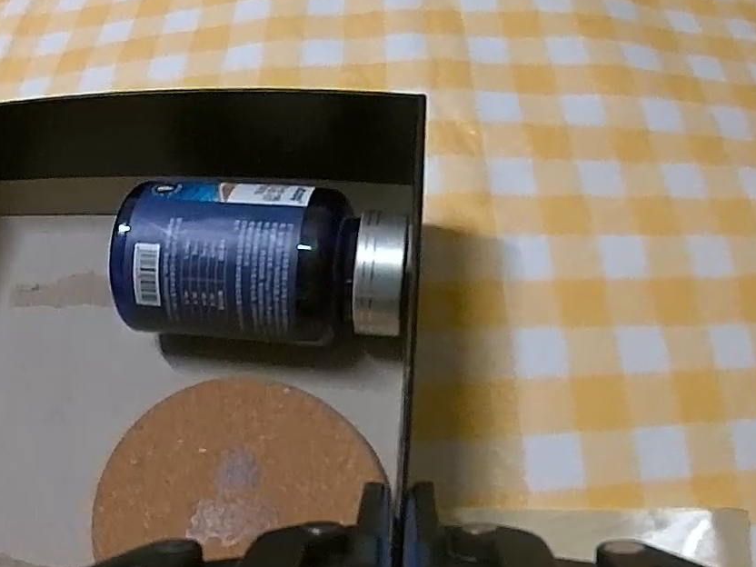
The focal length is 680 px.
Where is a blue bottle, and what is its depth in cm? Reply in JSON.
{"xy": [243, 266], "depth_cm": 19.7}
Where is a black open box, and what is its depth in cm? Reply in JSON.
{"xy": [171, 108], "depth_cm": 21.0}
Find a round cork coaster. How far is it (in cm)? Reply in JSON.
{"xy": [233, 472], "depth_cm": 20.9}
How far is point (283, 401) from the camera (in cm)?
22.2
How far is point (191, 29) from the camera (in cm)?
31.9
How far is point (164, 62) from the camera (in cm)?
30.8
